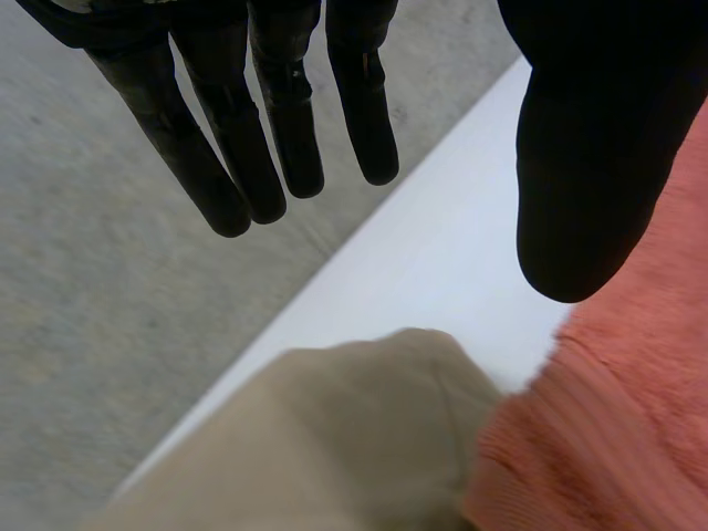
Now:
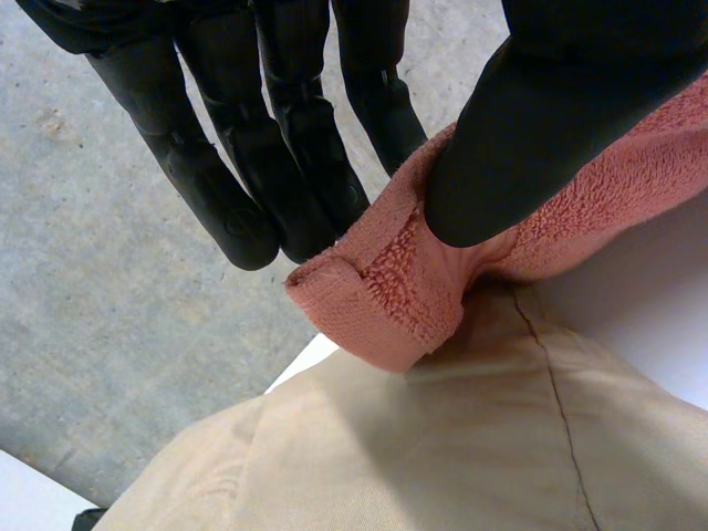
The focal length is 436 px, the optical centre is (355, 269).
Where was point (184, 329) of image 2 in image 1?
[22, 392]
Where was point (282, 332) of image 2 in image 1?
[164, 389]
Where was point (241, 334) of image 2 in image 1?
[107, 395]
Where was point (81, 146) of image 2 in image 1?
out of view
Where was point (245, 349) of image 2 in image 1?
[112, 413]
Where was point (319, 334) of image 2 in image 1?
[211, 390]
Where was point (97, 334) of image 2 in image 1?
out of view
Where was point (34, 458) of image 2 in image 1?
out of view
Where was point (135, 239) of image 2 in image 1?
out of view
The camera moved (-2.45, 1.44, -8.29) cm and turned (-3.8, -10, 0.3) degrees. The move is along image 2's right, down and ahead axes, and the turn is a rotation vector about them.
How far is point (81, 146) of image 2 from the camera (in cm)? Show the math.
In image 1: out of view, so can't triangulate
Estimated depth ~ 48.1 cm
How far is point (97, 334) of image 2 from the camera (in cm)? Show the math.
In image 1: out of view, so can't triangulate
Estimated depth ~ 52.8 cm
